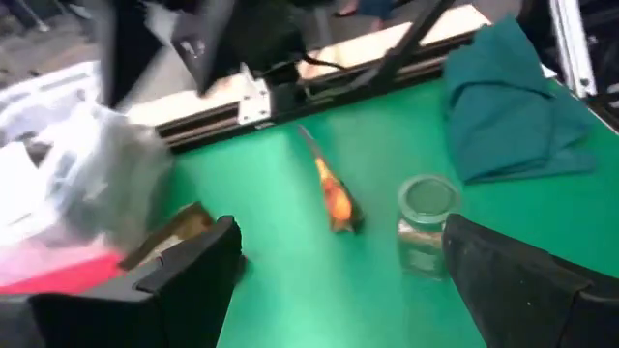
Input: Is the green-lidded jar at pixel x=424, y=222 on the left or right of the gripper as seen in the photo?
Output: Right
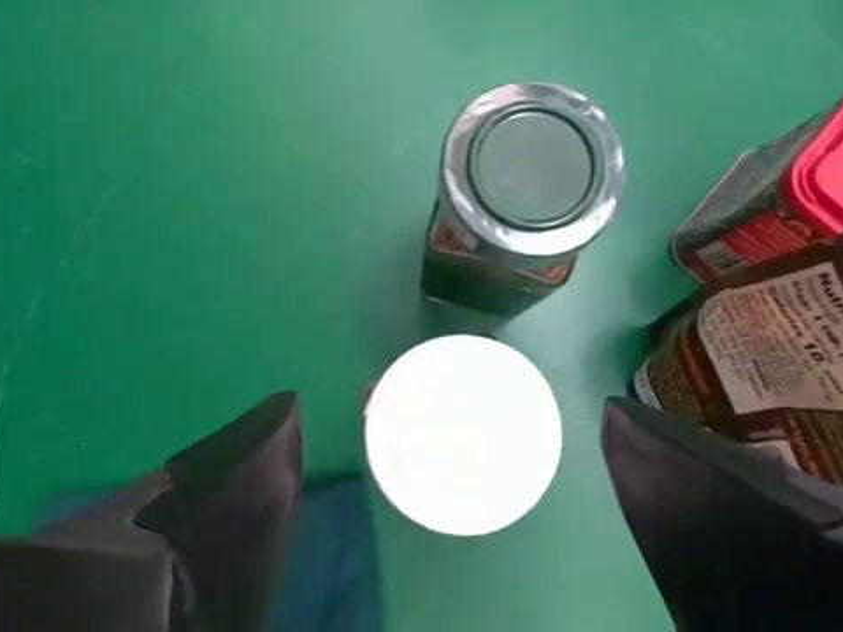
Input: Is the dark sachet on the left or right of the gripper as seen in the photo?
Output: Right
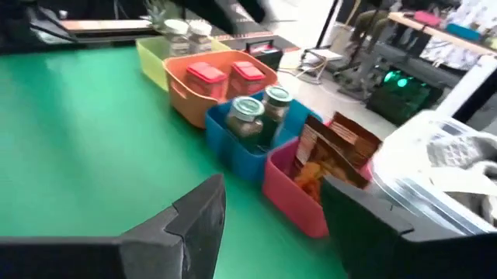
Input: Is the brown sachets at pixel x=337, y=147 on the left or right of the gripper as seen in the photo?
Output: Right
